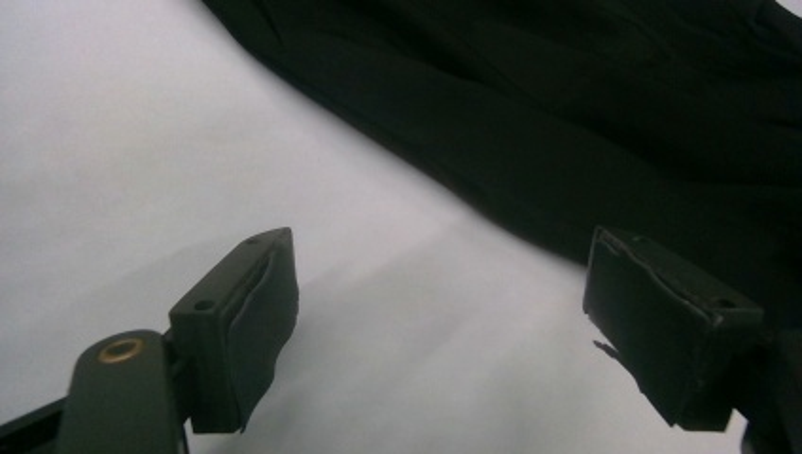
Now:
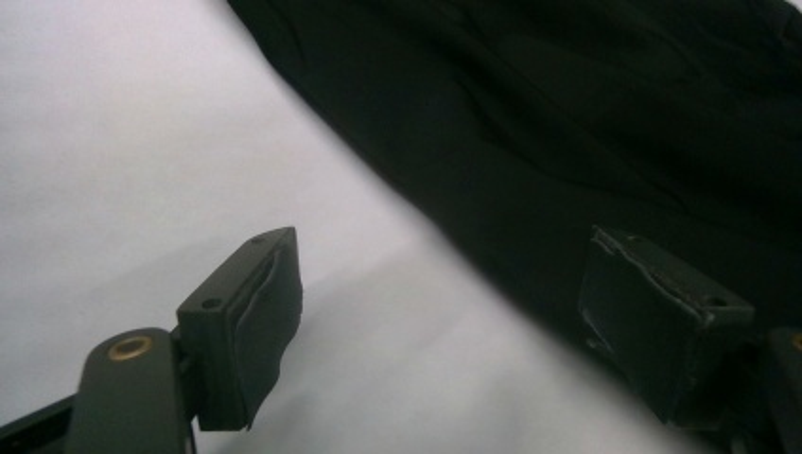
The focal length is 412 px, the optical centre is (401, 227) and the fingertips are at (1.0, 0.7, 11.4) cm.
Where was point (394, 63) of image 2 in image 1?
[371, 55]
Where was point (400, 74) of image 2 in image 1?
[376, 66]
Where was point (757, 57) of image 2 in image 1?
[727, 45]
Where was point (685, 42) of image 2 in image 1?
[657, 31]
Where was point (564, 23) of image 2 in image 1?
[538, 13]
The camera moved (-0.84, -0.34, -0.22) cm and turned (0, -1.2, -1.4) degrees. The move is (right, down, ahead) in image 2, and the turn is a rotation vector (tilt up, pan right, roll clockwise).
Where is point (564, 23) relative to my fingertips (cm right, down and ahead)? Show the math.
Same point in image 1: (538, 13)
Lens distortion: small, but there's too little parallax to triangulate reliably
Estimated depth ≈ 20.3 cm
Right of the camera = (x - centre x) × depth / focal length = (564 - 401) × 20.3 / 412 = 8.0 cm
Down from the camera = (y - centre y) × depth / focal length = (23 - 227) × 20.3 / 412 = -10.1 cm
From the fingertips = (right, down, depth) - fingertips = (8.0, -10.1, 20.3) - (1.0, 0.7, 11.4) = (7.0, -10.8, 8.9) cm
If I closed now, would that point be between the fingertips? no
